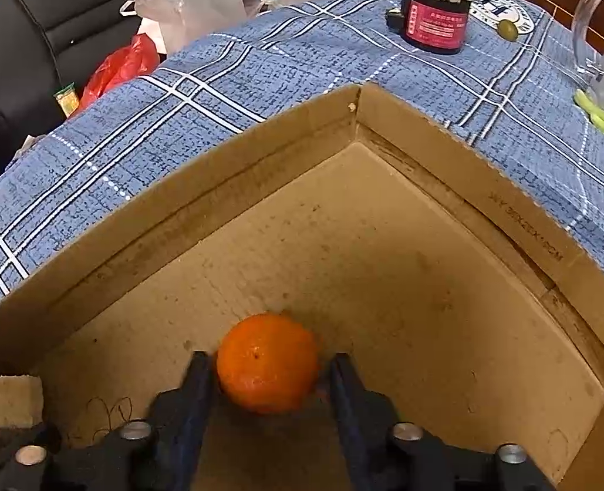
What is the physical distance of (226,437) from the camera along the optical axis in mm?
114

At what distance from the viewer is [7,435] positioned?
0.283 ft

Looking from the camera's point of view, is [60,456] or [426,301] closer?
[60,456]

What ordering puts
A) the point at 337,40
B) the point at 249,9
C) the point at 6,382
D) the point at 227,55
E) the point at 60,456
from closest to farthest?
the point at 60,456 → the point at 6,382 → the point at 227,55 → the point at 337,40 → the point at 249,9

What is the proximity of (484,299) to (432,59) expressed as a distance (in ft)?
0.647

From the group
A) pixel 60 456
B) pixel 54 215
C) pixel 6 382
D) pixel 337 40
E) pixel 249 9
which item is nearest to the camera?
pixel 60 456

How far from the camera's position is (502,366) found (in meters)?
0.128

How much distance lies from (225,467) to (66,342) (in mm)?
89

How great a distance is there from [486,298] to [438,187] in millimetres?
56

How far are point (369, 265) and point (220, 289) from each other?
0.208ft

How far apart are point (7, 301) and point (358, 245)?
149 millimetres

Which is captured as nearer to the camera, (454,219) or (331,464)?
(331,464)

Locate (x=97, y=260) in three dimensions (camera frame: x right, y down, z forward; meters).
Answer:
(-0.080, 0.005, 0.126)

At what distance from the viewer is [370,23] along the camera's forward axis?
0.895ft

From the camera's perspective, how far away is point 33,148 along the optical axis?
19.0cm

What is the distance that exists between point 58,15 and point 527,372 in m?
1.028

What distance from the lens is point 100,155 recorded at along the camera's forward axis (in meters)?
0.182

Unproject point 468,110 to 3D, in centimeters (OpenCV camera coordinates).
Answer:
(11.3, -9.2, 21.3)

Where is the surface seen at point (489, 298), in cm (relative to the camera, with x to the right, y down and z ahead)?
(8.4, 2.2, 14.4)

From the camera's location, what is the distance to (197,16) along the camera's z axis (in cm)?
51.0

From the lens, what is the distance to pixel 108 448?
62 millimetres

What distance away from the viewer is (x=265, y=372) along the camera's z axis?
0.335ft

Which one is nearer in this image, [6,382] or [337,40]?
[6,382]
